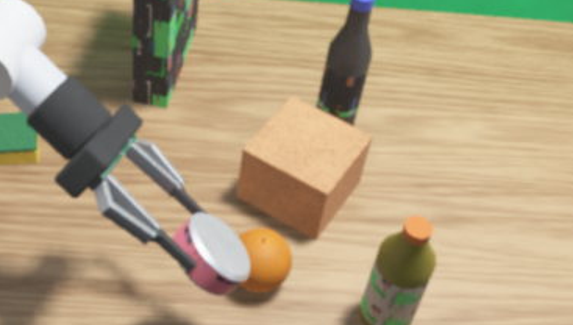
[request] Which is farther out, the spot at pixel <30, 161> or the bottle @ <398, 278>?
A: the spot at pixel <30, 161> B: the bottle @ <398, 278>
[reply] A
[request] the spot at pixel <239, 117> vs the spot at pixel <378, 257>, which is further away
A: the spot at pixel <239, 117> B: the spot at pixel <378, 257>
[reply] A
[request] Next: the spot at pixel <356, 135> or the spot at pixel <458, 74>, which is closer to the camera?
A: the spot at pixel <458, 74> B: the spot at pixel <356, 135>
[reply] B
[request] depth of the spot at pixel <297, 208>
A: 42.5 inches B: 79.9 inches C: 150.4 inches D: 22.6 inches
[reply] A
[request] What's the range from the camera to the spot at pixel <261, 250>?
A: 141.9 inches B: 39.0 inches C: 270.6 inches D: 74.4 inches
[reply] B
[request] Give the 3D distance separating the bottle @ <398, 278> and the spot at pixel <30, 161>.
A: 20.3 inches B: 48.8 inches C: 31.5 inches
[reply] A
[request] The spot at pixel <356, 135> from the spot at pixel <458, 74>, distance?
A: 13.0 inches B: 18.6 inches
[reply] A
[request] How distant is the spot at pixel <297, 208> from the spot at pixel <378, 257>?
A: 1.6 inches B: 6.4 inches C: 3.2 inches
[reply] B
